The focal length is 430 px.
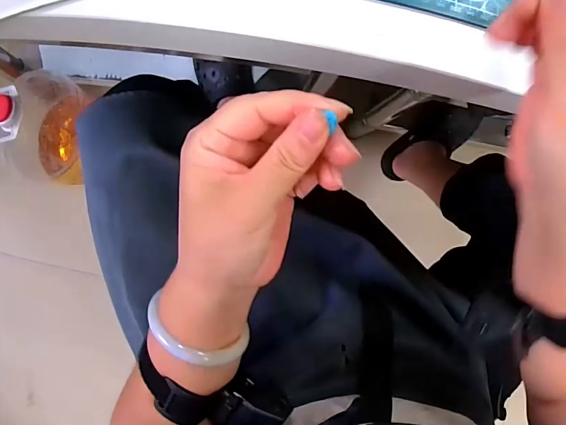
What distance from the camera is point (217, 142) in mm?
198

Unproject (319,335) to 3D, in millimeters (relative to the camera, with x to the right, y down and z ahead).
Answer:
(30, 114, 385)

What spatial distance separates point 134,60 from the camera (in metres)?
0.811

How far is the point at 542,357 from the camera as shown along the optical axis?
0.783ft

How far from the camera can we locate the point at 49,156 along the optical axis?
0.917m

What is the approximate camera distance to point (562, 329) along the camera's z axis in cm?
21.0

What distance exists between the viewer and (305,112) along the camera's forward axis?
0.177m

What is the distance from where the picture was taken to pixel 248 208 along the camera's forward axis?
188 millimetres

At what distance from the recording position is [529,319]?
22.0cm

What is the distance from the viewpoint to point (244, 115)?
0.640 ft

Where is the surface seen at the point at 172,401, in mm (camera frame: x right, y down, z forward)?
(-82, 122, 258)

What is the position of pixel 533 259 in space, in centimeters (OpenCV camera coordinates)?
(13.4, 2.7, 20.1)
